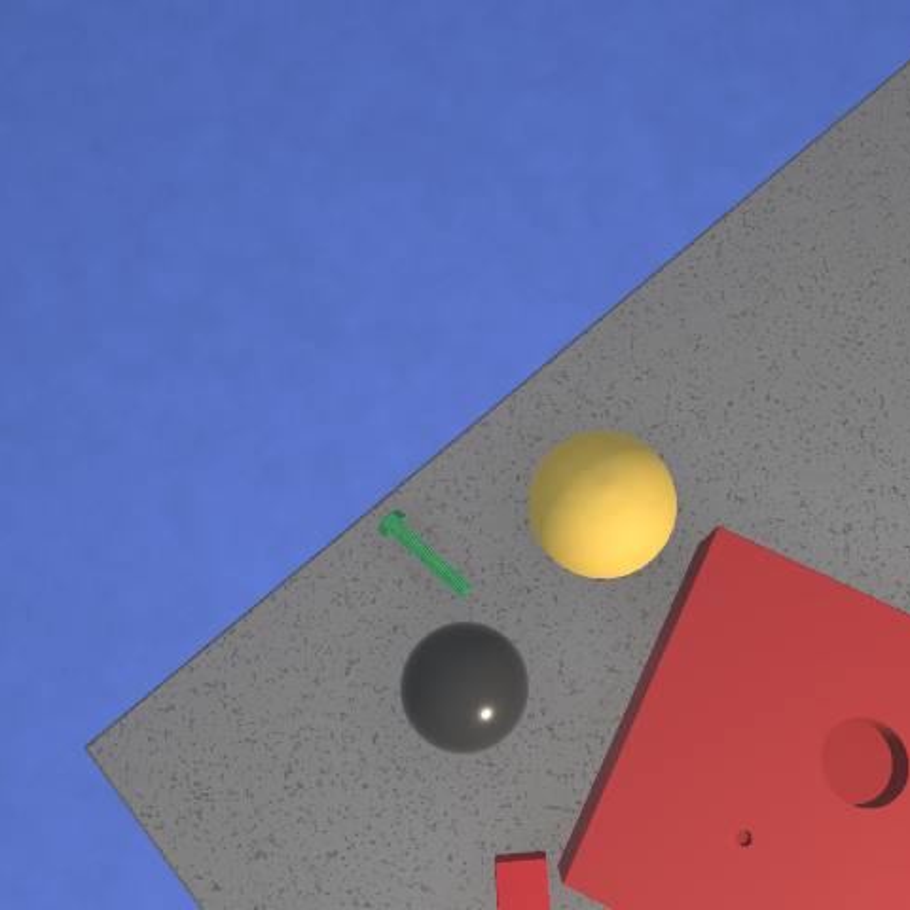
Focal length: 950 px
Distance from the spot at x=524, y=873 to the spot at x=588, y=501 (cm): 16
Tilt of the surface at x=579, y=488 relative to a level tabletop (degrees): 22
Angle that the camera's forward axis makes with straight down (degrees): 16
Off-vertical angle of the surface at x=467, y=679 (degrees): 83
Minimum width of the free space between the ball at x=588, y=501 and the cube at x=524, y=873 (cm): 12
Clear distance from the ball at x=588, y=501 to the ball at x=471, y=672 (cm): 4
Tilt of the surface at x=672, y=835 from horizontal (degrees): 0
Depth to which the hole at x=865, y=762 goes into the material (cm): 2
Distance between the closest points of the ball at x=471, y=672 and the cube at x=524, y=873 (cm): 5
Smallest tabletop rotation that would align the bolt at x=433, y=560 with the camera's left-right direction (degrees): 43
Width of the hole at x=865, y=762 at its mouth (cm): 4
